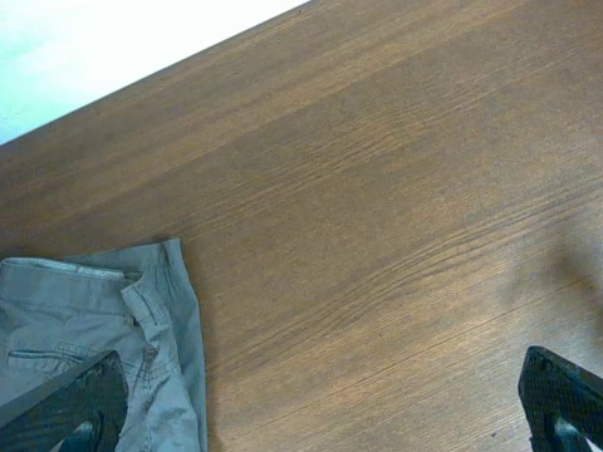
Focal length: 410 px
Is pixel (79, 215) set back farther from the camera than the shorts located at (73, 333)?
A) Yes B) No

A)

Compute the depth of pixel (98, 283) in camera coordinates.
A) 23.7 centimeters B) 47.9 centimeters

B)

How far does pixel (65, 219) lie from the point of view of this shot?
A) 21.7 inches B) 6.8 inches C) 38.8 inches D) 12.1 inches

A)

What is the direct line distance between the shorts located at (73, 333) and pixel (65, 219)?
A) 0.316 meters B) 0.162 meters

B)

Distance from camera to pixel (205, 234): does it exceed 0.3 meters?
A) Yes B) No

A)

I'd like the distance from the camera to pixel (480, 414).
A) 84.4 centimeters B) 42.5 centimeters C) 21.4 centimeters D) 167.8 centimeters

B)

